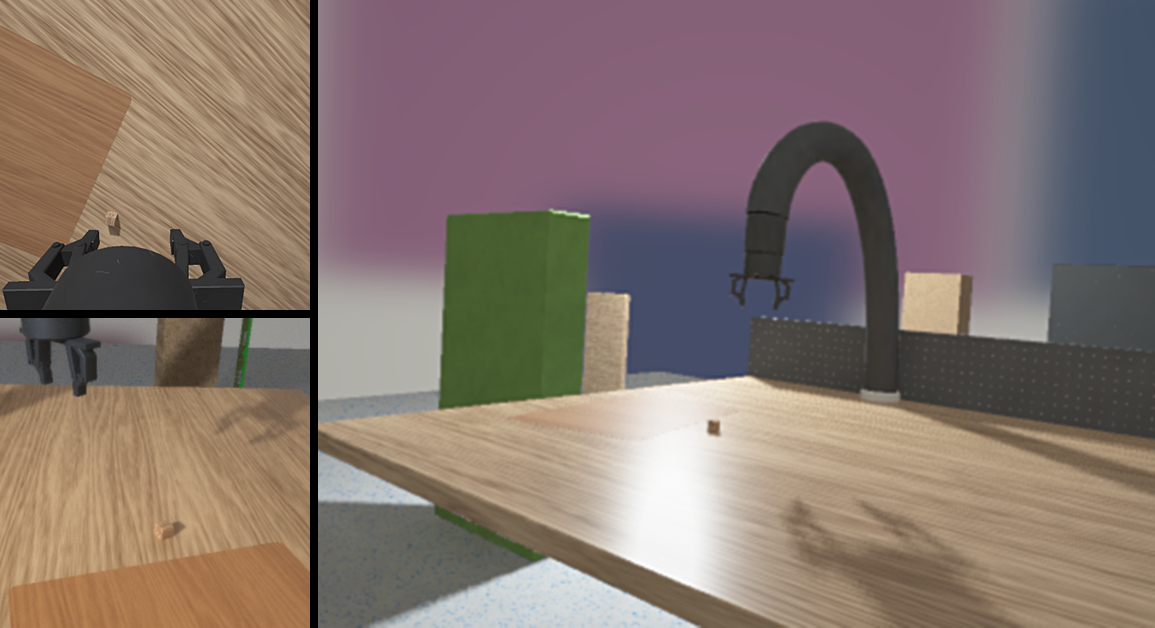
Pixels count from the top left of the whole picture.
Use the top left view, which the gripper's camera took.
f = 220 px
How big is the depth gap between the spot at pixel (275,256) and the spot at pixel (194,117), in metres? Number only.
0.061

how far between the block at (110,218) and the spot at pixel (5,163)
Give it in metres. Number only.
0.196

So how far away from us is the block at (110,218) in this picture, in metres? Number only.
0.367

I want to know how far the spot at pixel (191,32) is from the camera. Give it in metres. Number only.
0.310

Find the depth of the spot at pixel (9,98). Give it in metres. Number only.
0.339

